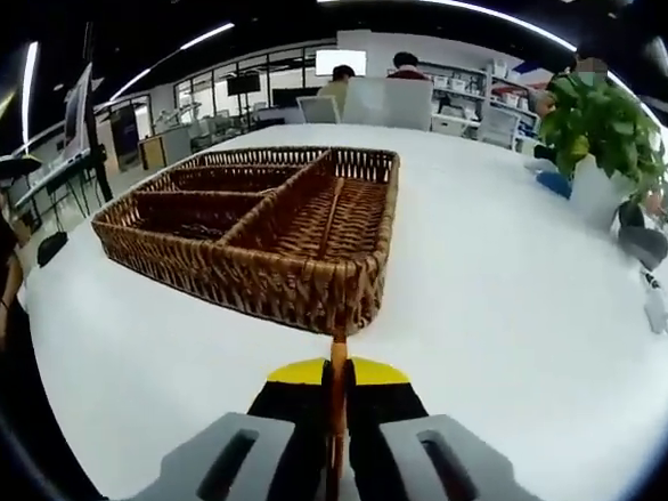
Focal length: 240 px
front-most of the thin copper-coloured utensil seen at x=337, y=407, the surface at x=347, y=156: thin copper-coloured utensil seen at x=337, y=407
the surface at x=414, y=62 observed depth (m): 1.57
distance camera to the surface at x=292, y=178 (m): 0.22
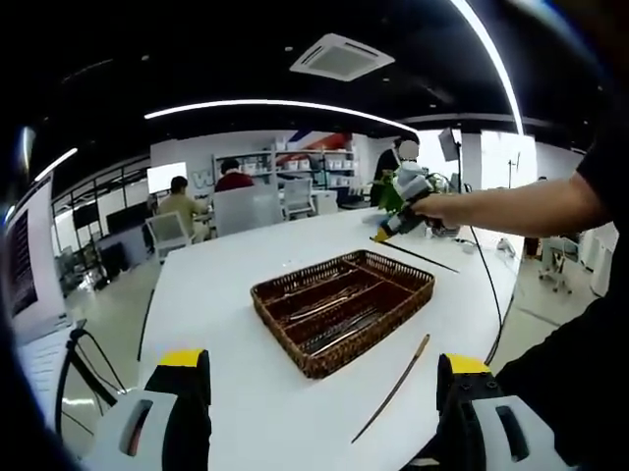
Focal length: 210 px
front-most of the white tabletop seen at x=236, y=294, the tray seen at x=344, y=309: tray
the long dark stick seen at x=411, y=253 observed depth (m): 0.70
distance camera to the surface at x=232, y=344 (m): 0.34
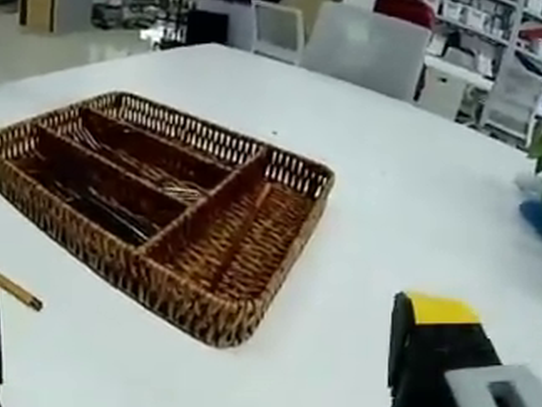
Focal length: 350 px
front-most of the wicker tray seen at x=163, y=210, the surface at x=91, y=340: surface at x=91, y=340
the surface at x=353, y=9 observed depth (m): 1.14
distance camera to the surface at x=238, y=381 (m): 0.24
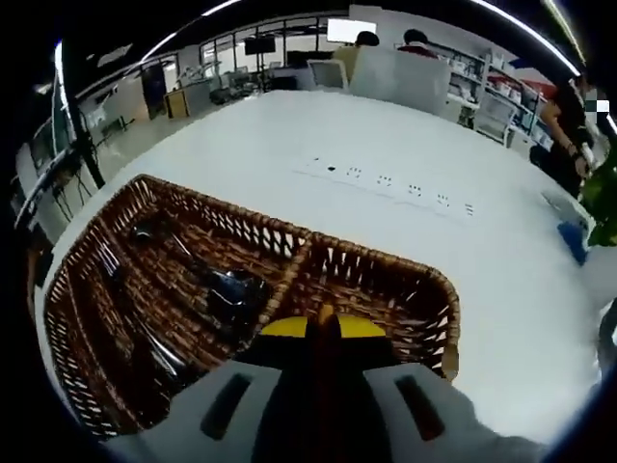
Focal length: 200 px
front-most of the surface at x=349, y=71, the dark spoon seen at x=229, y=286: dark spoon seen at x=229, y=286
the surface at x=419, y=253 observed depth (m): 0.18
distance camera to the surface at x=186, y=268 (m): 0.15
